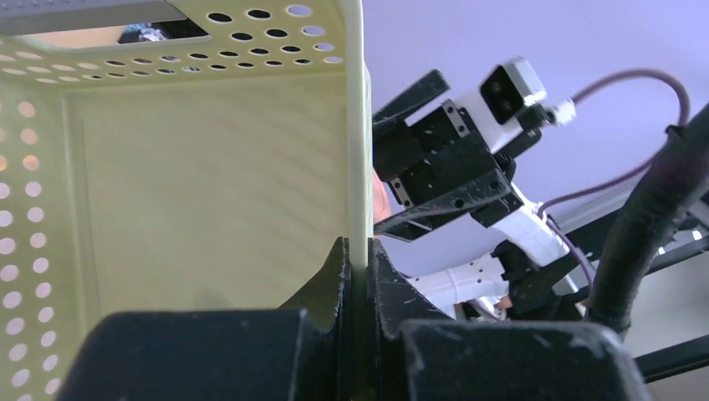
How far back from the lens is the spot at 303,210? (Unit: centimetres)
19.7 cm
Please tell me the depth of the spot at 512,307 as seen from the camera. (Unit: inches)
25.3 in
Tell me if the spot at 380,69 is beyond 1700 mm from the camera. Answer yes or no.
No
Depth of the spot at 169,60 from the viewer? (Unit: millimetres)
175 mm
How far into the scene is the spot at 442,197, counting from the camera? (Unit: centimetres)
29.8 cm
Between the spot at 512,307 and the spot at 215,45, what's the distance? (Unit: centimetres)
64.4 cm
